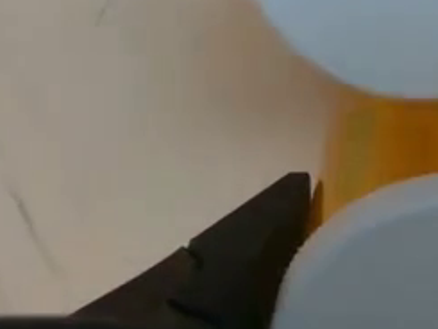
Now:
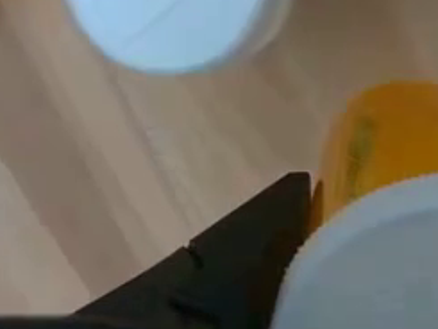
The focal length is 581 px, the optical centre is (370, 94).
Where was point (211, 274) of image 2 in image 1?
on the gripper
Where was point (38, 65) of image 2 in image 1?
out of view
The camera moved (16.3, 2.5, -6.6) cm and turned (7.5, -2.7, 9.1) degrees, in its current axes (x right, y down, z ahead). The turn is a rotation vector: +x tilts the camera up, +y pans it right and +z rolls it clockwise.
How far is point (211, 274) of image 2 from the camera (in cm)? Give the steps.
Same point in image 1: it moves with the camera, so can't triangulate
Depth ≈ 6.7 cm
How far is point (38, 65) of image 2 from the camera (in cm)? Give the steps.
Same point in image 1: out of view, so can't triangulate
Depth ≈ 20.5 cm
